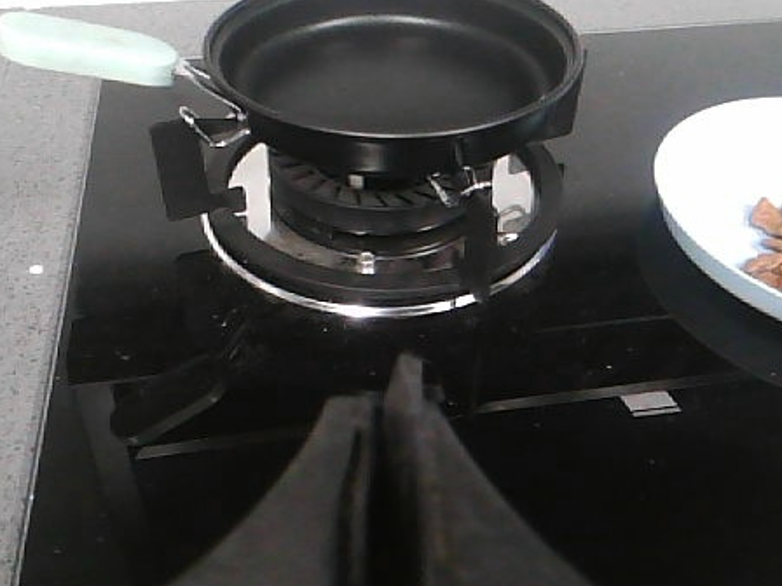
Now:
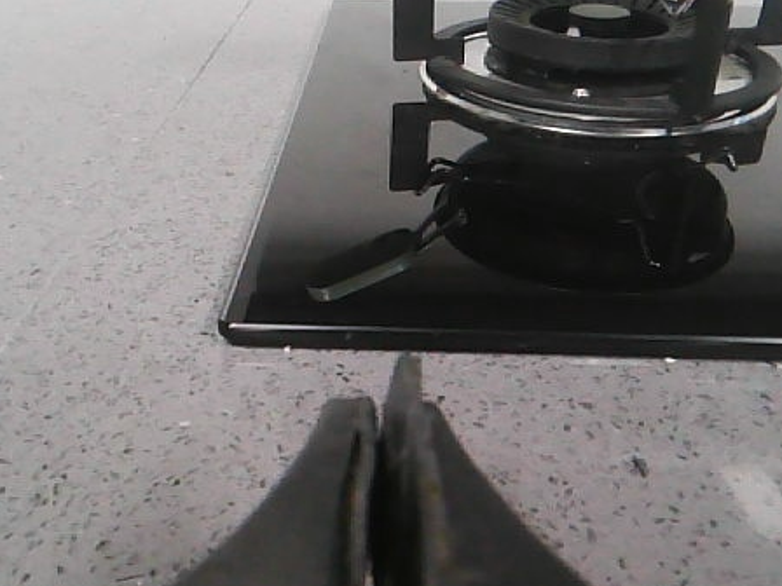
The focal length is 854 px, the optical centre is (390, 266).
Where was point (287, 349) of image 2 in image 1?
out of view
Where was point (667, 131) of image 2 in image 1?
[452, 304]
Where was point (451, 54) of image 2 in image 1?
[231, 205]
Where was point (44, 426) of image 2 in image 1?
out of view
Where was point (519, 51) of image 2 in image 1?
[301, 210]
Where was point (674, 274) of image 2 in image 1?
hidden
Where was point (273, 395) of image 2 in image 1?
out of view
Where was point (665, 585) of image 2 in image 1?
out of view
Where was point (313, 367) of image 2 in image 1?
out of view
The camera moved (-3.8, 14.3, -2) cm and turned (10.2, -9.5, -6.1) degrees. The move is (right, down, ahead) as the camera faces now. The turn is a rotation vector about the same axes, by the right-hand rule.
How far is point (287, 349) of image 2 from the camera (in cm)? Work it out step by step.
In image 1: out of view, so can't triangulate
Estimated depth ~ 23.9 cm
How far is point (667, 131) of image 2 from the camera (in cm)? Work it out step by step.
In image 1: (452, 304)
Lens distortion: small
Without the rotation = (452, 304) rotated by (-10.2, 9.5, 6.1) degrees = (588, 477)
Shift in y = 477 - 131 = 346 px
Pixels from centre = 477 - 266 = 211 px
Depth = (focal length * move down - pixels from centre * move ahead) / shift = (854 * 14.3 - 211 * (-2)) / 346 = (12212.2 - (-422)) / 346 = 12634.2 / 346 = 36.5 cm
